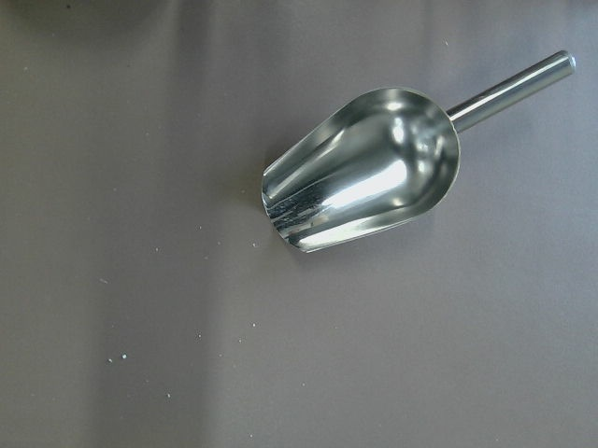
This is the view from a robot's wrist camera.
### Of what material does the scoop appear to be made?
Shiny metal

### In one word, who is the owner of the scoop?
Unknown

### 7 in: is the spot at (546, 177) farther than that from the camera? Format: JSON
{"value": true}

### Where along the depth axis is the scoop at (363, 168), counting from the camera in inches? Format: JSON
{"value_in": 12.8}

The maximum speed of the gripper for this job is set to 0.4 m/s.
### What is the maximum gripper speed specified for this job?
0.4 m/s

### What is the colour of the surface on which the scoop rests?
The surface is grey.

